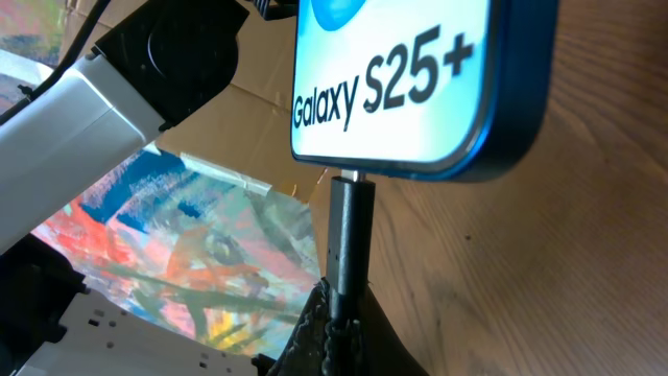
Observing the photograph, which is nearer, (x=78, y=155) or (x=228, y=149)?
(x=78, y=155)

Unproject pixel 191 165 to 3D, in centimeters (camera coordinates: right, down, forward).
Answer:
(-33.6, -5.0, 81.5)

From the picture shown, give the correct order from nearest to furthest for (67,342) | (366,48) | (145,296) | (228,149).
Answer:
(366,48) < (67,342) < (228,149) < (145,296)

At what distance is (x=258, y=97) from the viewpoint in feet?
2.462

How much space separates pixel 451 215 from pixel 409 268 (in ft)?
0.297

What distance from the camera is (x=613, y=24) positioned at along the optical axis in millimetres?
314

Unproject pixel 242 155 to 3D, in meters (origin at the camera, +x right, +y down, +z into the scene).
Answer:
(-0.213, -0.075, 0.817)

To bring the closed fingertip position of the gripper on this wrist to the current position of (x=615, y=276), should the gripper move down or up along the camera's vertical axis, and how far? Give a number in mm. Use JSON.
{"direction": "down", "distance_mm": 30}

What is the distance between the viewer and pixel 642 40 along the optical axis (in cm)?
28.6

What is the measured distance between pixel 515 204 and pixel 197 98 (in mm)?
308

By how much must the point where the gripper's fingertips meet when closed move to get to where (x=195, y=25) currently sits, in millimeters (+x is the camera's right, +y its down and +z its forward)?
(-70, -118, 79)

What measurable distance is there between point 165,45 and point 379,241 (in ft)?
1.394

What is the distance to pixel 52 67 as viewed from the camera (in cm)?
65.9

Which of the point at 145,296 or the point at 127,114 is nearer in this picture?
the point at 127,114

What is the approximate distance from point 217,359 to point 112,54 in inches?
12.15

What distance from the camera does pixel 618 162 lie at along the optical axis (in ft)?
0.880

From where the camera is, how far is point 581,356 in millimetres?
244

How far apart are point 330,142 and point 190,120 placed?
762 millimetres

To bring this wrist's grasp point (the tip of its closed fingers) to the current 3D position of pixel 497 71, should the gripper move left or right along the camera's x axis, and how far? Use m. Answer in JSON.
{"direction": "right", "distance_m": 0.019}

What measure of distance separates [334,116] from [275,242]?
94.5 cm

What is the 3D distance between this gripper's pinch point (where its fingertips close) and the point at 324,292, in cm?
1.4

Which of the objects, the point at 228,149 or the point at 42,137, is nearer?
the point at 42,137

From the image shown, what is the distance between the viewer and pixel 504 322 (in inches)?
12.00

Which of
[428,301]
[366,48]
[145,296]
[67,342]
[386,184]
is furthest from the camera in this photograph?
[145,296]

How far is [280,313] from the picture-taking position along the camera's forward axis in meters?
1.154

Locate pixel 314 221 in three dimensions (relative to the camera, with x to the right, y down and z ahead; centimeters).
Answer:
(-3.9, 8.5, 80.9)

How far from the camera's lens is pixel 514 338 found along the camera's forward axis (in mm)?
292
